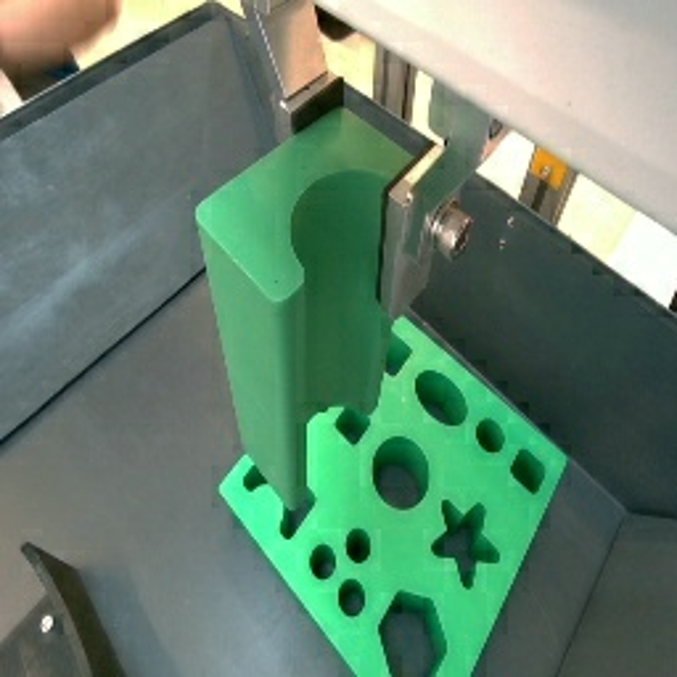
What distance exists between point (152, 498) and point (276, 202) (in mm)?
381

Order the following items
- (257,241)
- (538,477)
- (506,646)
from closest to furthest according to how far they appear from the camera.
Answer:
(257,241) → (506,646) → (538,477)

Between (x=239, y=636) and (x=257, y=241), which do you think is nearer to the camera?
(x=257, y=241)

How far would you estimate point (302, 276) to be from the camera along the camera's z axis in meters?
0.102

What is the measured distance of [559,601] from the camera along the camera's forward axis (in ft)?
1.218

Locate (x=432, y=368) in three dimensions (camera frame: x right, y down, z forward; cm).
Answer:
(10.4, 2.4, 42.2)

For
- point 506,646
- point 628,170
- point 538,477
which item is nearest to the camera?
point 628,170

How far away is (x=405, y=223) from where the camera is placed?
10.6cm

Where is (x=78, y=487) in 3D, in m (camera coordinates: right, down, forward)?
(-0.264, 0.117, 0.426)

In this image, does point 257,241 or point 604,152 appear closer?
point 604,152

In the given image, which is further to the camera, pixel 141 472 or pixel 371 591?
pixel 141 472

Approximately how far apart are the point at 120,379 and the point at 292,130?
17.15 inches

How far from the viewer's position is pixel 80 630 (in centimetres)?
32.5

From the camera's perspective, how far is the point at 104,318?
0.493m

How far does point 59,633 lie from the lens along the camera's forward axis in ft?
1.193

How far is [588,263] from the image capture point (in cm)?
34.1

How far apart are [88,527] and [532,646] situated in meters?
0.426

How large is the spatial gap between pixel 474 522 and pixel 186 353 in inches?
13.69

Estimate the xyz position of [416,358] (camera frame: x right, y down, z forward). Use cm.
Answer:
(8.9, 1.6, 42.8)

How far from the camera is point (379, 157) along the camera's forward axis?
4.82 inches

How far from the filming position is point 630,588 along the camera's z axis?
345 mm

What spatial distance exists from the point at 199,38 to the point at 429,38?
0.545 meters

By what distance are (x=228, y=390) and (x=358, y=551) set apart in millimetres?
200
